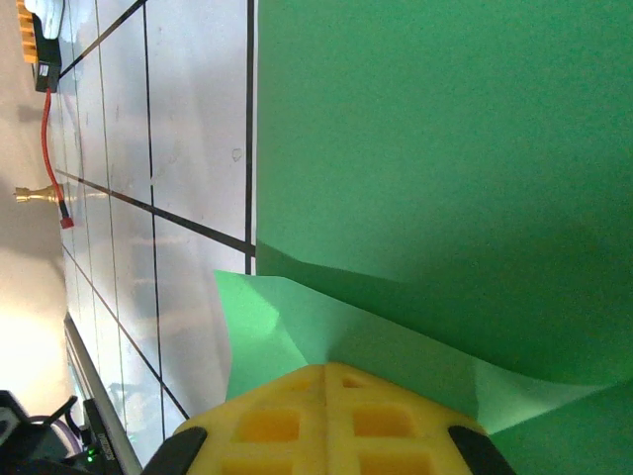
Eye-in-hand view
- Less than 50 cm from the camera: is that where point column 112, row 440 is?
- yep
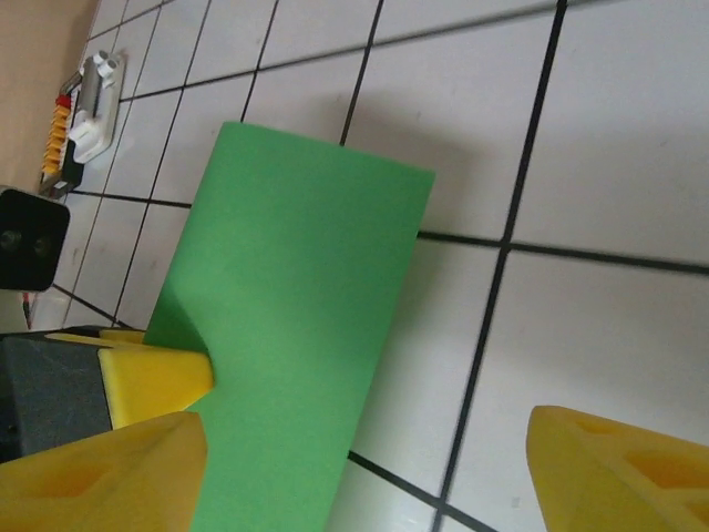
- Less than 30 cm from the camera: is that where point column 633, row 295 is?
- yep
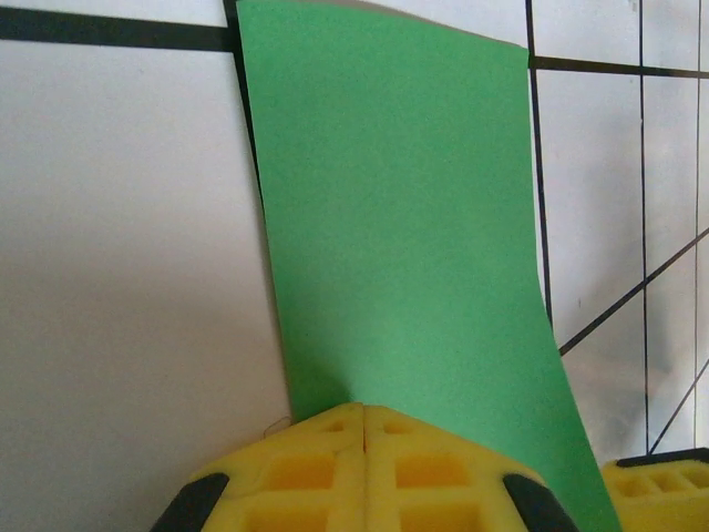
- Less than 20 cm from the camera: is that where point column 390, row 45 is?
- yep
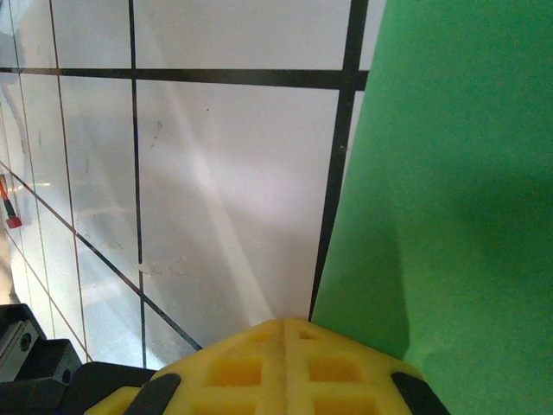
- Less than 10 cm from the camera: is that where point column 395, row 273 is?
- yep
